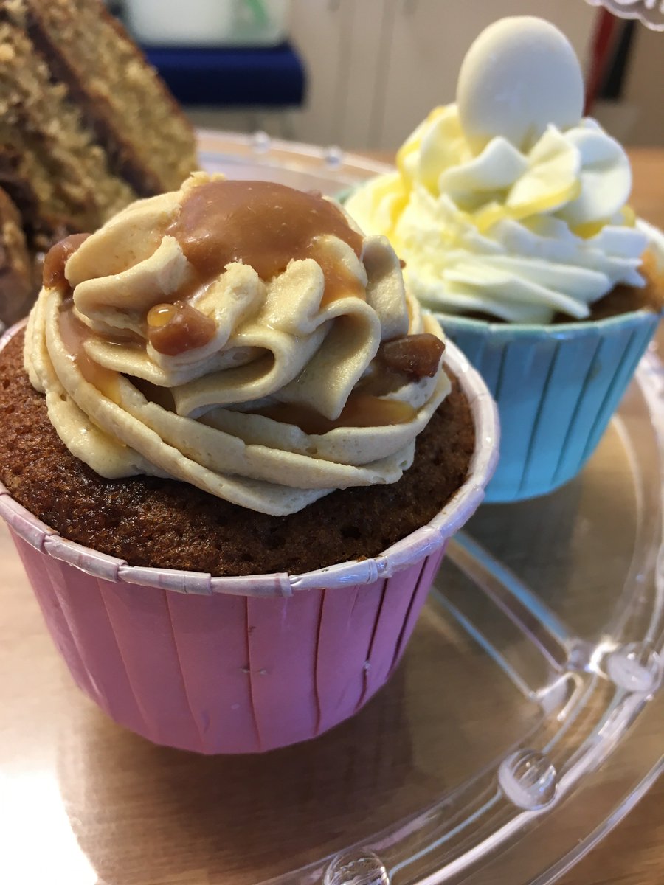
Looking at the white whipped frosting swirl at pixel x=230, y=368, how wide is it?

0.056 metres

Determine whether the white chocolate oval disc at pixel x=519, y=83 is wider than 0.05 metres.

no

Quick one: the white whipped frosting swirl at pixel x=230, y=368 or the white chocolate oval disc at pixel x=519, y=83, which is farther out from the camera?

the white chocolate oval disc

